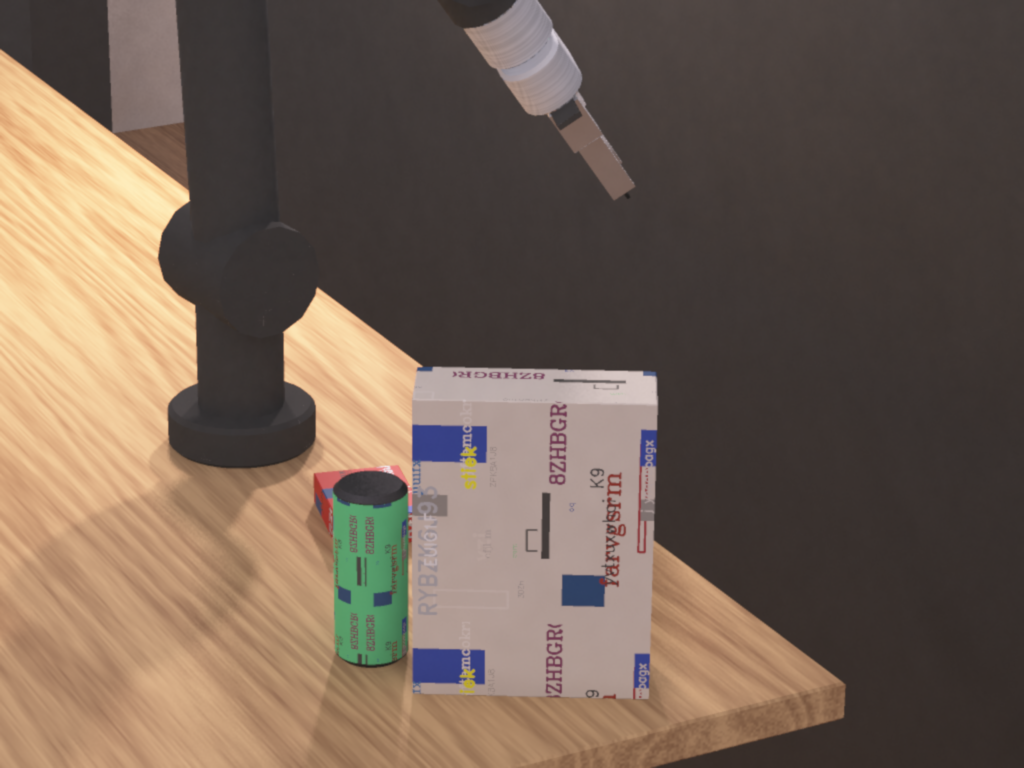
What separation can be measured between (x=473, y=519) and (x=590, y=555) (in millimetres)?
84

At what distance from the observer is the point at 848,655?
288.9 centimetres

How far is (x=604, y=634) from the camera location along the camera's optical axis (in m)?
2.184

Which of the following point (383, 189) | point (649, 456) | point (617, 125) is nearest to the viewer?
point (649, 456)

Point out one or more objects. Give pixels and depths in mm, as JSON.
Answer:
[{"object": "box", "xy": [532, 532], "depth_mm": 2157}]

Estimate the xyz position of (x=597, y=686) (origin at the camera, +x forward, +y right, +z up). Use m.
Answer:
(2.200, 0.060, -0.211)

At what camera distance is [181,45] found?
2467 mm

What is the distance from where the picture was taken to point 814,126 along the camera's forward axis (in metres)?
2.787

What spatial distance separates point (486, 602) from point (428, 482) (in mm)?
98

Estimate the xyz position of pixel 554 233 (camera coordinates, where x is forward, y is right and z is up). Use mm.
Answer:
(3267, 44, 156)

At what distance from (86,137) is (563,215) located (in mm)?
533

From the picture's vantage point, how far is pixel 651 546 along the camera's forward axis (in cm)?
215.8

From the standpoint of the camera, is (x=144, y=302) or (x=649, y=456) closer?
(x=649, y=456)

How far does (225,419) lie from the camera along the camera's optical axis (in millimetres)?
2571

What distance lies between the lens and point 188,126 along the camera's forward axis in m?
2.492

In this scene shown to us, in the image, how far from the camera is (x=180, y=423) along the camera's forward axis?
8.435 ft

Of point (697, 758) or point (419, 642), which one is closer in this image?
point (419, 642)

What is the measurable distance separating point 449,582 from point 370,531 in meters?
0.070
